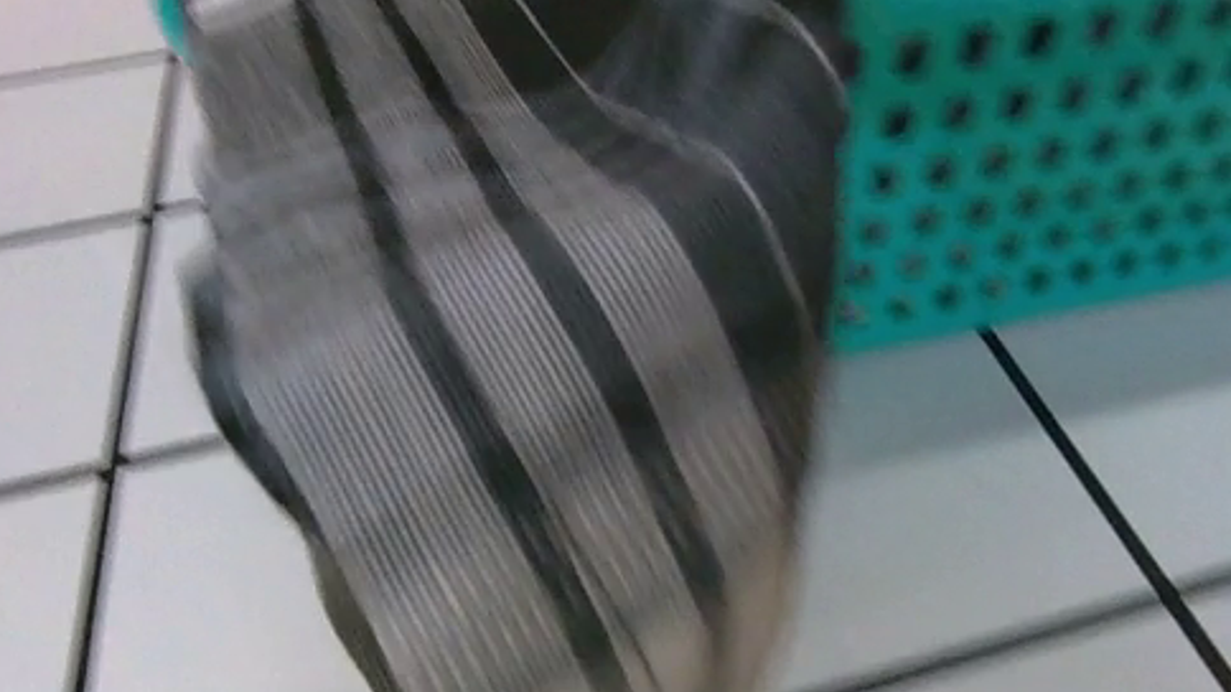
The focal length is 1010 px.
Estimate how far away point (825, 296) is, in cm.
6.6
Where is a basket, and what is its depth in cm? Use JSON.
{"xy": [1115, 105], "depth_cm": 17.2}
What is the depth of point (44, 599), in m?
0.197
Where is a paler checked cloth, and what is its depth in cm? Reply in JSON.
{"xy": [520, 87], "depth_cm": 8.8}
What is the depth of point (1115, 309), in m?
0.241
